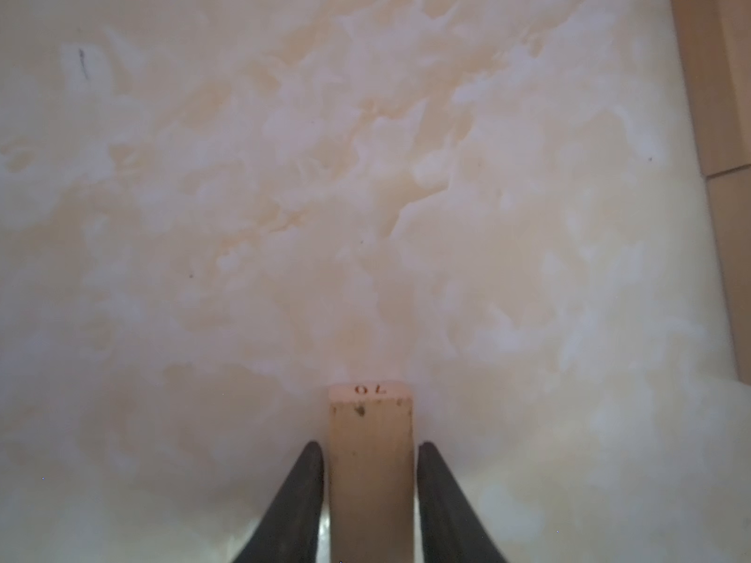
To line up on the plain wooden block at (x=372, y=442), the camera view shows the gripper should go up.
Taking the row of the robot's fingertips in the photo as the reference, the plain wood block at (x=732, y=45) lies above it.
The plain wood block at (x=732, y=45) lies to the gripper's right.
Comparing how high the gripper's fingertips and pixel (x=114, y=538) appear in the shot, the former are higher.
